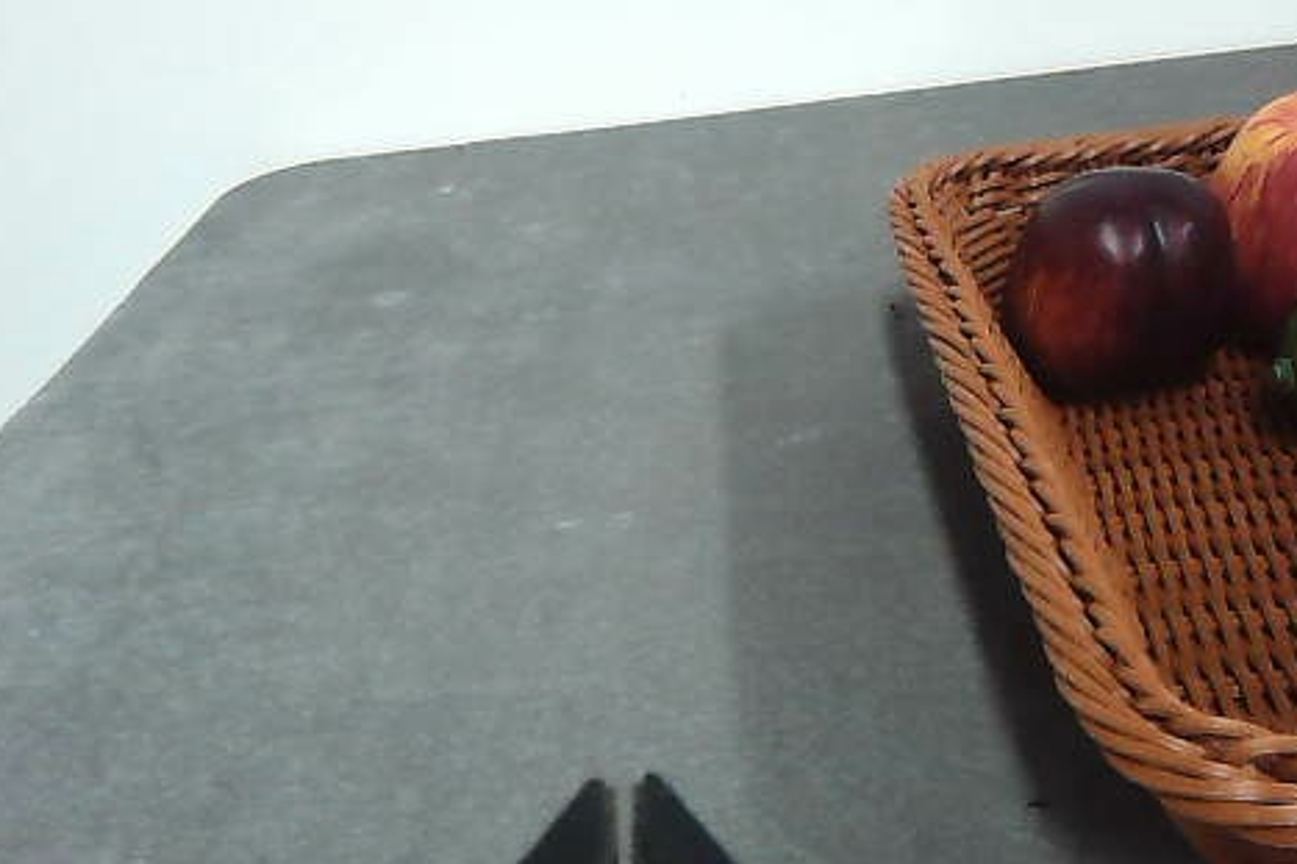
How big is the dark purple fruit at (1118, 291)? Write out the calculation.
Physical size ≈ 6.3 cm
Endpoints: (1101, 171), (1133, 394)
Size in the image = √((1133 - 1101)² + (394 - 171)²) = 225 px
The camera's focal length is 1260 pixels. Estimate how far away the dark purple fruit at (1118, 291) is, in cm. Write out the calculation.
Depth = focal length · physical size / size in the image = 1260 · 6.3 / 225 = 35.3 cm
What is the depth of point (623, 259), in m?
0.545
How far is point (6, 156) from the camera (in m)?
0.722
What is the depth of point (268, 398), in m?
0.474
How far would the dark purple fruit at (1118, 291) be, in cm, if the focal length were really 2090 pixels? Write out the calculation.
Depth = focal length · physical size / size in the image = 2090 · 6.3 / 225 = 58.5 cm
